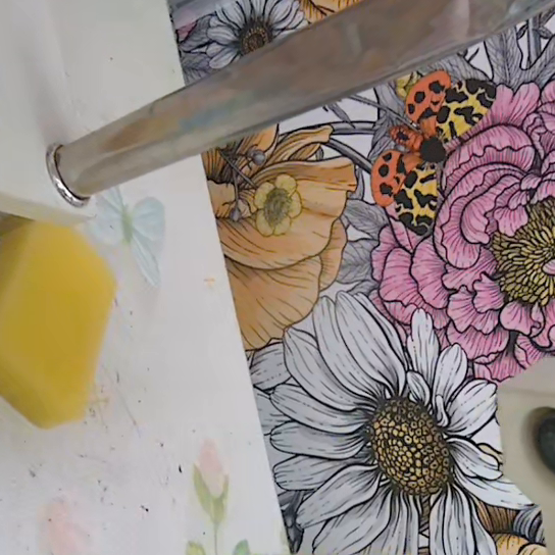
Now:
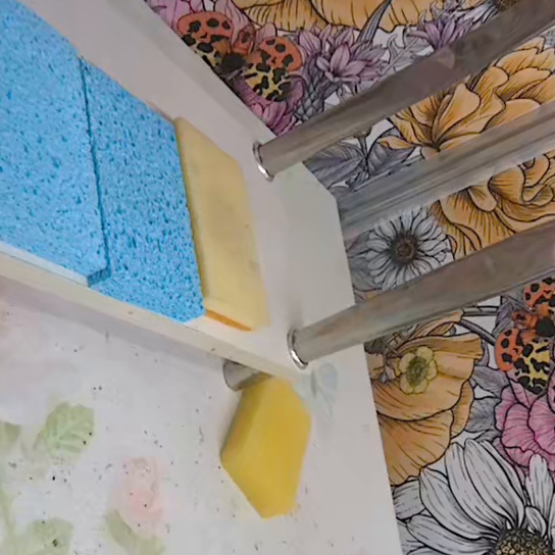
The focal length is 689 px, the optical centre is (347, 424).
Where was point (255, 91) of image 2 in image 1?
out of view
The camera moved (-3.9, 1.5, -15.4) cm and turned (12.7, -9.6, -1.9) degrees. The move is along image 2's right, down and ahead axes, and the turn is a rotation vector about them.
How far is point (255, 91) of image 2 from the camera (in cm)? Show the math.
Match in image 1: out of view, so can't triangulate
Depth by eye: about 77.2 cm
